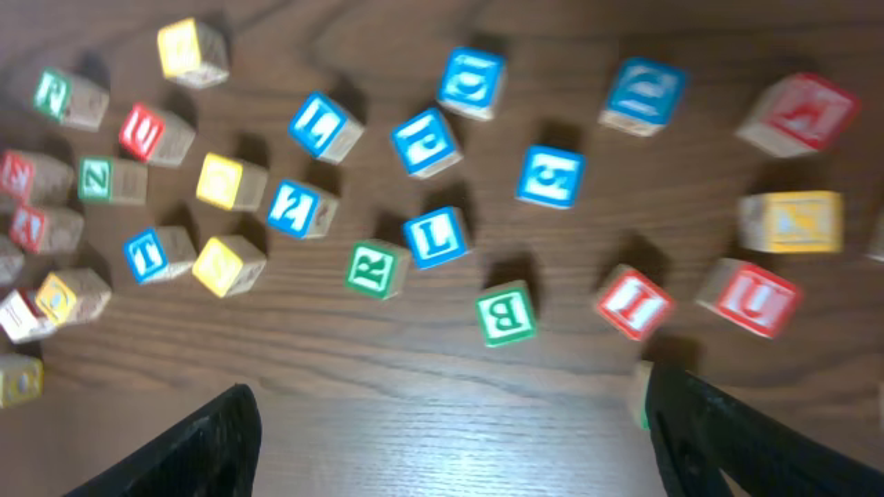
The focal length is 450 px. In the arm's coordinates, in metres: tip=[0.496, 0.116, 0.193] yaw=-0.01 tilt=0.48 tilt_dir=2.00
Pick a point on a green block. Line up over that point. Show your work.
Green block: at (504, 311)
Where the gripper would land: (501, 307)
Gap right in the image ≈ 0.002 m
Gap up in the image ≈ -0.002 m
Image right, in the arm's axes = (cos(yaw), sin(yaw)) = (cos(-0.01), sin(-0.01)) = (1.000, -0.010)
Image up, in the arm's axes = (-sin(yaw), cos(yaw)) = (0.010, 1.000)
Move = gap right × image right + gap up × image up = 0.002 × (1.000, -0.010) + (-0.002) × (0.010, 1.000) = (0.002, -0.002) m
Goal = tip + move = (0.496, 0.116) + (0.002, -0.002) = (0.498, 0.114) m
Length of the move = √(0.002² + (-0.002)²) = 0.003 m
Lined up before the move (within 0.02 m)? 0.003 < 0.02, so yes
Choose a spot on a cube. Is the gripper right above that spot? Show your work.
Cube: at (424, 144)
Where the gripper would land: (501, 307)
Gap right in the image ≈ -0.045 m
Gap up in the image ≈ 0.096 m
Image right, in the arm's axes = (cos(yaw), sin(yaw)) = (cos(-0.01), sin(-0.01)) = (1.000, -0.010)
Image up, in the arm's axes = (-sin(yaw), cos(yaw)) = (0.010, 1.000)
Move = gap right × image right + gap up × image up = -0.045 × (1.000, -0.010) + 0.096 × (0.010, 1.000) = (-0.044, 0.096) m
Goal = tip + move = (0.496, 0.116) + (-0.044, 0.096) = (0.452, 0.212) m
Length of the move = √((-0.044)² + 0.096²) = 0.106 m
Lined up (within 0.02 m)? 0.106 ≥ 0.02, so no
